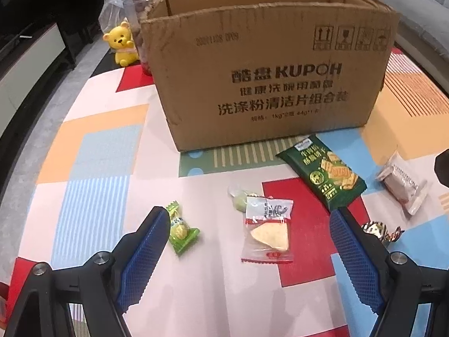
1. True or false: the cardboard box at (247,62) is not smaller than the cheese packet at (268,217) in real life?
true
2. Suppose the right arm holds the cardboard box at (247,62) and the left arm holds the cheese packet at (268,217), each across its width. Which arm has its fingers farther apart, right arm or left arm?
right arm
